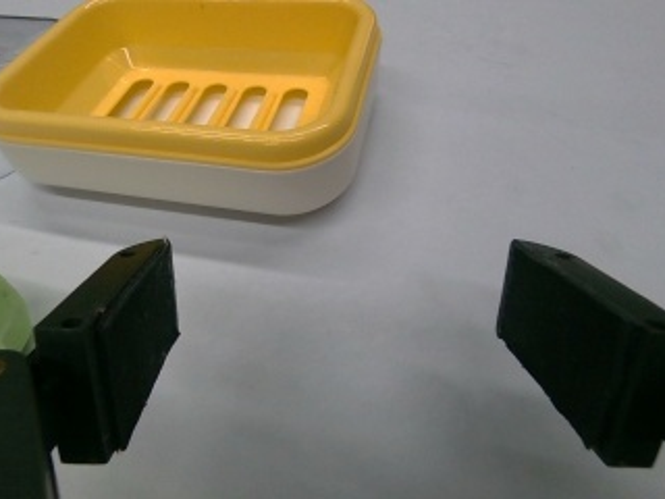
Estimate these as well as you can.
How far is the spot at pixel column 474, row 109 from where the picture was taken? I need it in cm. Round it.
Around 19 cm.
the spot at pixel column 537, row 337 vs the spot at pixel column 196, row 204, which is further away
The spot at pixel column 196, row 204.
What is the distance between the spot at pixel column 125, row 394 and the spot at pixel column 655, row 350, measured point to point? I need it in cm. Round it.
Around 8 cm.
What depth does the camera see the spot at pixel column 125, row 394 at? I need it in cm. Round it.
Around 7 cm.
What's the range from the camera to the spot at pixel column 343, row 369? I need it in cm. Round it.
Around 12 cm.
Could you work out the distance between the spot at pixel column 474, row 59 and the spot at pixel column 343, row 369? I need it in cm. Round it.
Around 16 cm.
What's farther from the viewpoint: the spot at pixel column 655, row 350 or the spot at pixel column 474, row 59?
The spot at pixel column 474, row 59.
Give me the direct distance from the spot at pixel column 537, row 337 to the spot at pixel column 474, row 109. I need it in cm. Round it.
Around 13 cm.
